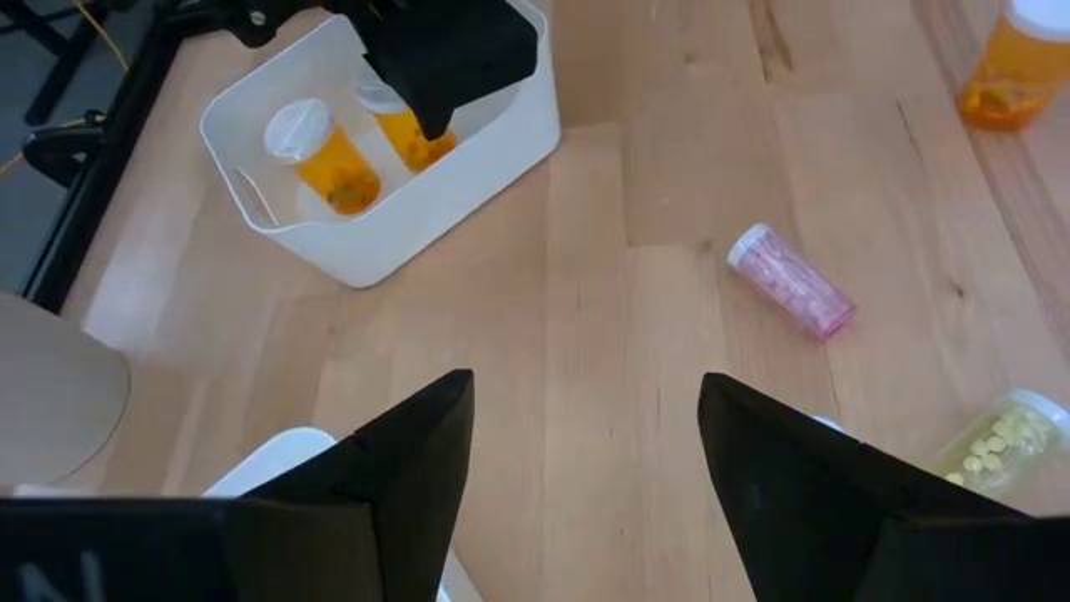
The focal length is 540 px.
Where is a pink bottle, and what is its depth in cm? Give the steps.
Pixel: (791, 286)
Edge pixels: (740, 238), (842, 325)
Size in the image = √((842 − 740)² + (325 − 238)²) = 134 px
Physical size ≈ 6.3 cm
Distance = focal length × physical size / size in the image = 540 × 6.3 / 134 = 25.4 cm
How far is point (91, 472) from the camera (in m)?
0.34
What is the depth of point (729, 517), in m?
0.09
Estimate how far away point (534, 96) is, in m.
0.31
